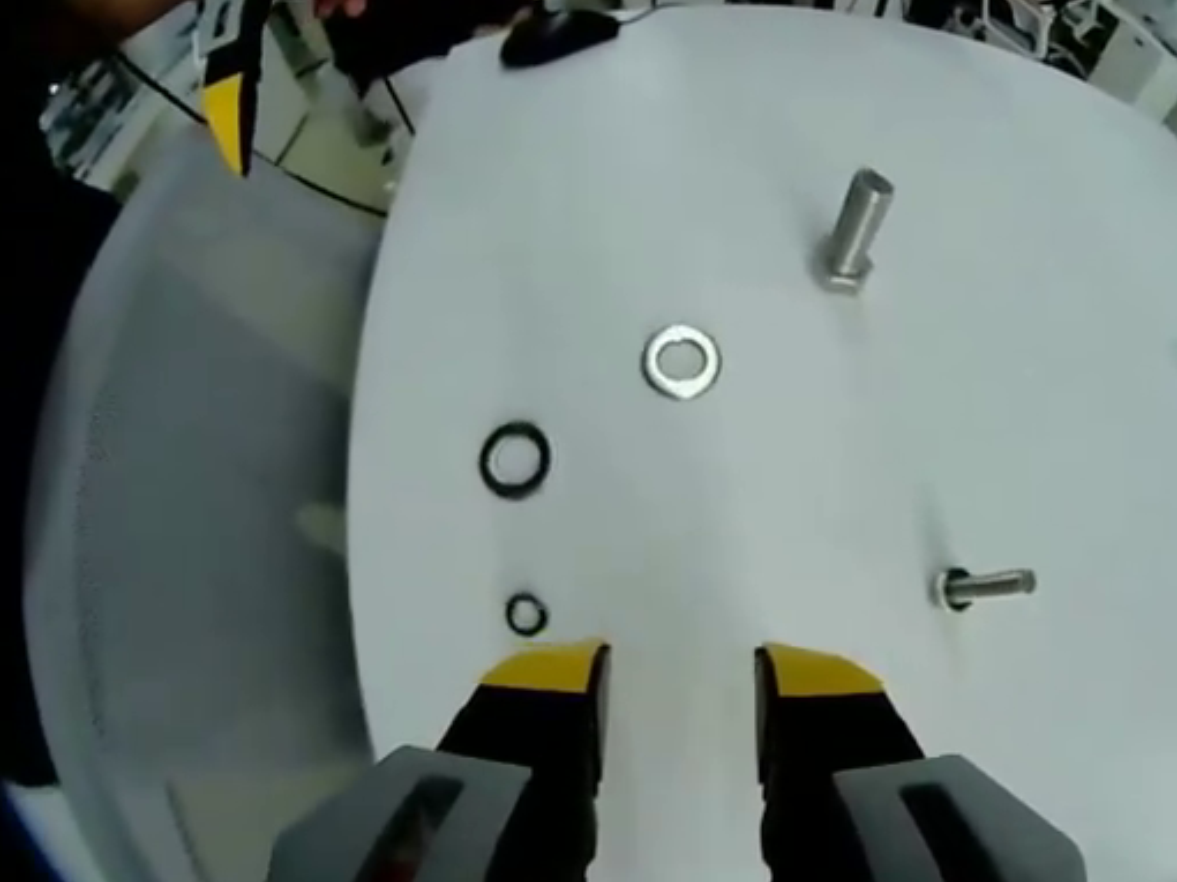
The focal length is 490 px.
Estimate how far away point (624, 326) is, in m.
0.226
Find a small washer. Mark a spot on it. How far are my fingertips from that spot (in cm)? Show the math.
Where the fingertips would meet: at (675, 660), depth ≈ 12.5 cm
Small washer: at (518, 430), depth ≈ 21.0 cm
Ahead = object depth - fingertip depth = 21.0 - 12.5 = 8.5 cm
Right of the fingertips ≈ -6.7 cm
Down from the fingertips ≈ -6.4 cm
Straight-line distance = √(ahead² + right² + down²) = √(8.5² + (-6.7)² + (-6.4)²) = 12.6 cm
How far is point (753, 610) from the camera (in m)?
0.183
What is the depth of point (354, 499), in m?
0.202
